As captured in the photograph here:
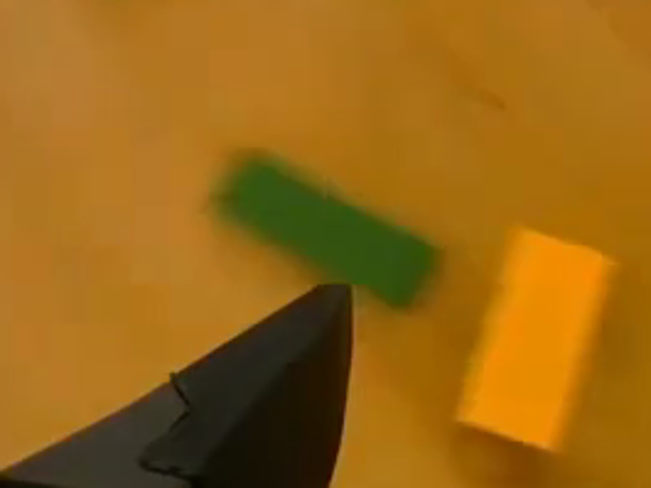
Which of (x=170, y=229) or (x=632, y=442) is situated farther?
(x=170, y=229)

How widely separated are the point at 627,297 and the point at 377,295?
0.291 feet

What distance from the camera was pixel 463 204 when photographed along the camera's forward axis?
285mm

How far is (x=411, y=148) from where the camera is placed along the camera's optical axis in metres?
0.292

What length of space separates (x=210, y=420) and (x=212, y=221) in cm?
23.5

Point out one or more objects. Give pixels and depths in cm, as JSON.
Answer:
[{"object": "green bar", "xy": [323, 229], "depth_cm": 29.2}, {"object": "yellow block", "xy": [534, 337], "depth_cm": 25.1}]

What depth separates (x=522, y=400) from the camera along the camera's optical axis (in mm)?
249

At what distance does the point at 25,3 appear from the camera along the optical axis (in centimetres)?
33.0

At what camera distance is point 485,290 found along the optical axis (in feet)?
0.917

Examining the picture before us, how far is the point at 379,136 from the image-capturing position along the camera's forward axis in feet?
0.968

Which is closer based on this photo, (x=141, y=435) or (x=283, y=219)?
(x=141, y=435)

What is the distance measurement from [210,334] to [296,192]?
2.33 inches

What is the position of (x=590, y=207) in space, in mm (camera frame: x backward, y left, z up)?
(-276, -96, 13)

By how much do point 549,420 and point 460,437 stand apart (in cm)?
3.8

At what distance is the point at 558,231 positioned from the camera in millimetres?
277

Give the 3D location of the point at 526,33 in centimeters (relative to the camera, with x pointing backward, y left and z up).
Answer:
(-29.0, -7.6, 8.0)

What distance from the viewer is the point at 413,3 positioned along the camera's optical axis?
0.985 feet

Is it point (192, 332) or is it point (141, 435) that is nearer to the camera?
point (141, 435)
